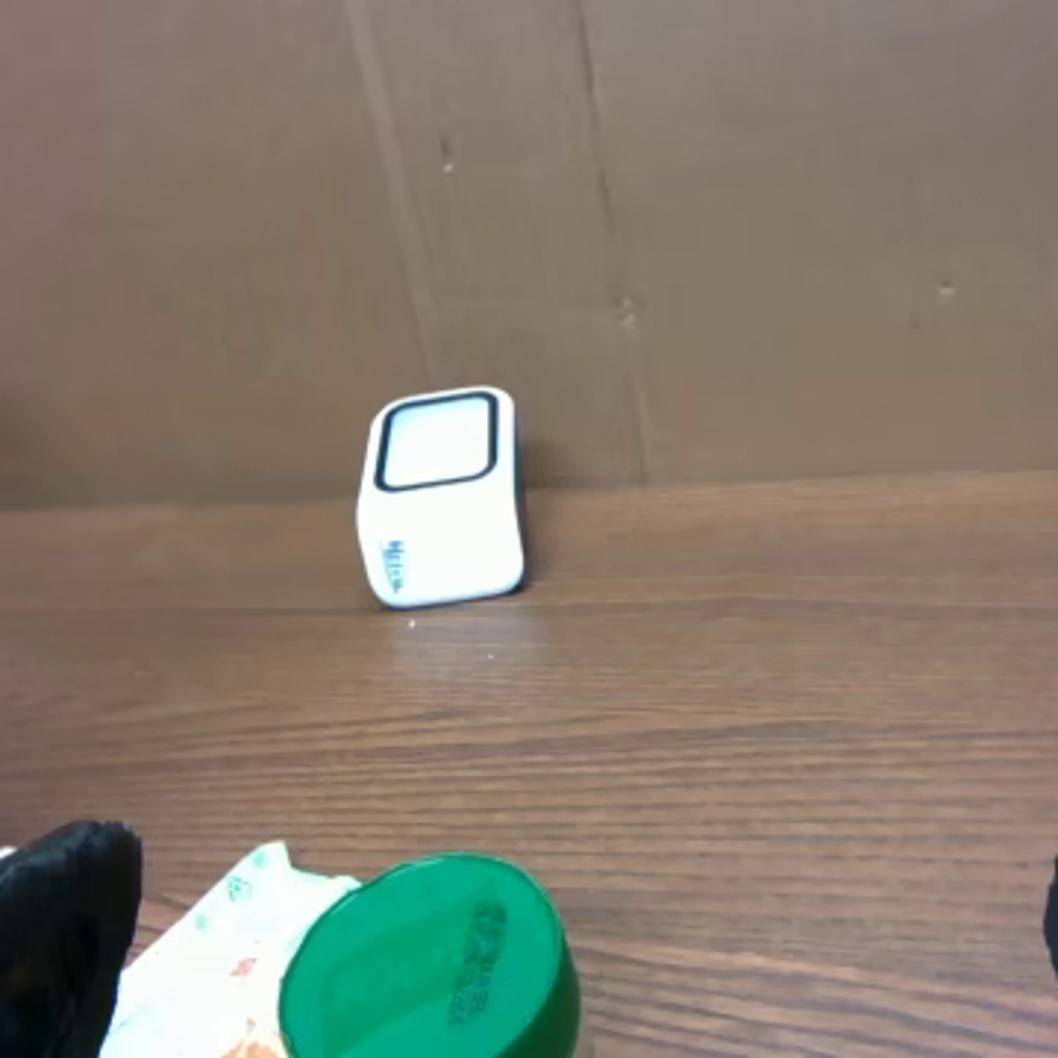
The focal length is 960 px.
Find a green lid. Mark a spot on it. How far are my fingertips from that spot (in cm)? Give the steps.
Where the fingertips would meet: pixel (595, 874), depth ≈ 9.5 cm
Green lid: pixel (433, 965), depth ≈ 21.4 cm
Ahead = object depth − fingertip depth = 21.4 − 9.5 = 11.9 cm
Right of the fingertips ≈ -3.7 cm
Down from the fingertips ≈ 6.4 cm
Distance = √(ahead² + right² + down²) = √(11.9² + (-3.7)² + 6.4²) = 14.0 cm
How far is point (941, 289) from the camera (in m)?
0.55
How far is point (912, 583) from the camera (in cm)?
48.6
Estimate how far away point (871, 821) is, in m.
0.34
